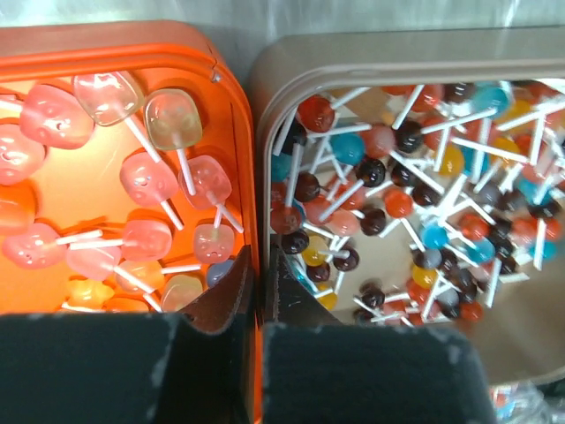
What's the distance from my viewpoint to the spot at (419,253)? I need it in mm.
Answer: 206 mm
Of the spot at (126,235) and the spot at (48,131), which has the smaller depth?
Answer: the spot at (48,131)
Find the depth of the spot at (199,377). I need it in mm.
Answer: 46 mm
